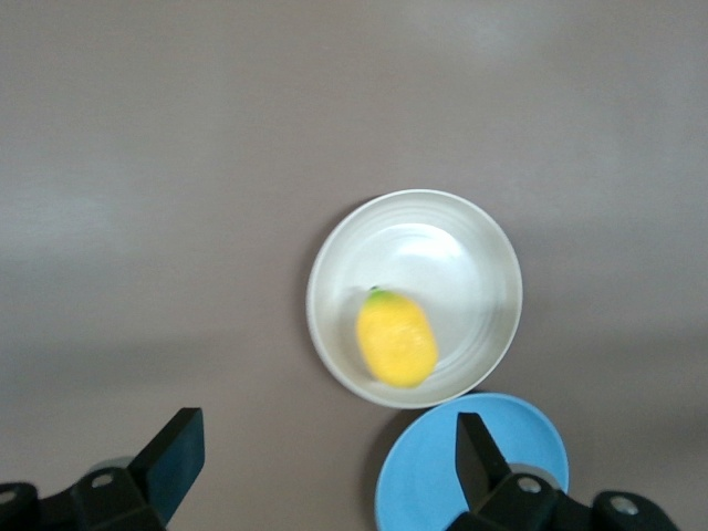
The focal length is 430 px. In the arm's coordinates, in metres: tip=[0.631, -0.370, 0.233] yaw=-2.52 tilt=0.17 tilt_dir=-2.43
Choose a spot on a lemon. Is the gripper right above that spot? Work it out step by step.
Lemon: pixel (394, 334)
Going straight down, the gripper lands at: (303, 321)
Error right in the picture ≈ 0.070 m
Error up in the picture ≈ -0.003 m
Picture right, in the arm's axes = (cos(yaw), sin(yaw)) = (cos(-2.52), sin(-2.52)) = (-0.813, -0.582)
Picture up, in the arm's axes = (-sin(yaw), cos(yaw)) = (0.582, -0.813)
Move = error right * picture right + error up * picture up = 0.070 * (-0.813, -0.582) + (-0.003) * (0.582, -0.813) = (-0.059, -0.038) m
Target = tip + move = (0.631, -0.370) + (-0.059, -0.038) = (0.572, -0.408) m
Length of the move = sqrt((-0.059)^2 + (-0.038)^2) = 0.070 m
Lined up (within 0.02 m)? 0.070 >= 0.02, so no
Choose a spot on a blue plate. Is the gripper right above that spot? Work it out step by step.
Blue plate: pixel (418, 491)
Going straight down, the gripper lands at: (303, 321)
Error right in the picture ≈ 0.107 m
Error up in the picture ≈ -0.176 m
Picture right, in the arm's axes = (cos(yaw), sin(yaw)) = (cos(-2.52), sin(-2.52)) = (-0.813, -0.582)
Picture up, in the arm's axes = (-sin(yaw), cos(yaw)) = (0.582, -0.813)
Move = error right * picture right + error up * picture up = 0.107 * (-0.813, -0.582) + (-0.176) * (0.582, -0.813) = (-0.189, 0.081) m
Target = tip + move = (0.631, -0.370) + (-0.189, 0.081) = (0.442, -0.289) m
Length of the move = sqrt((-0.189)^2 + 0.081^2) = 0.206 m
Lined up (within 0.02 m)? 0.206 >= 0.02, so no
